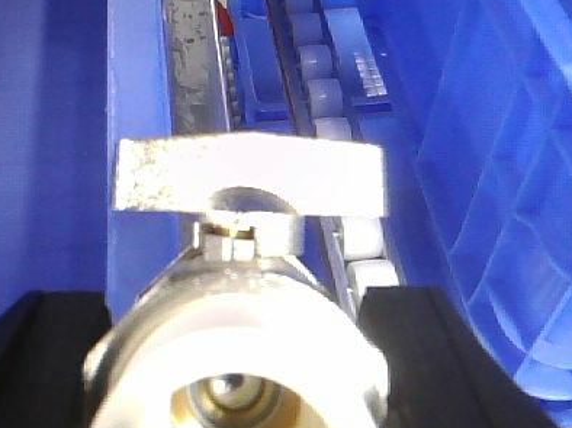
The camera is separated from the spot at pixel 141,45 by 231 mm.
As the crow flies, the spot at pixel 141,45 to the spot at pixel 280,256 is 139 mm.
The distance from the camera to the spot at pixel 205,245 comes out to 114 mm.
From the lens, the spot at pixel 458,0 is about 351 mm away.
